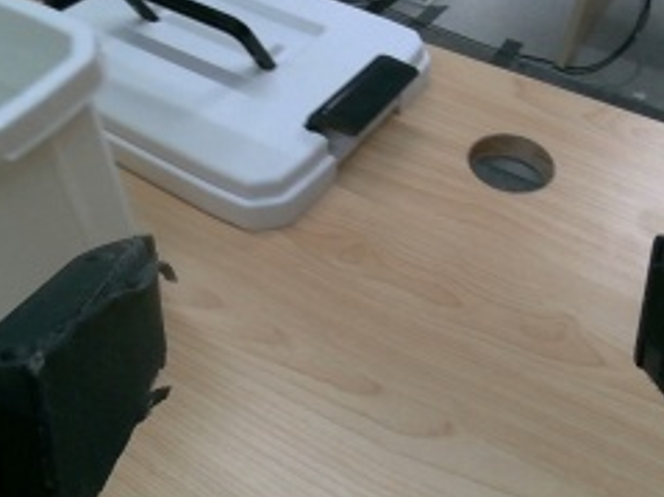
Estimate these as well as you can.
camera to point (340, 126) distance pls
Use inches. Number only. 12.1
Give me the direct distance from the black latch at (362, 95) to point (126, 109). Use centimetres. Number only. 12.8
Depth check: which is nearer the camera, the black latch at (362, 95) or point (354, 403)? point (354, 403)
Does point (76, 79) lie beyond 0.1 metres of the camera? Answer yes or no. Yes.
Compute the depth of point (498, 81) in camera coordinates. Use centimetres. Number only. 38.8
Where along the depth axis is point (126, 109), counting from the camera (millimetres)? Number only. 329
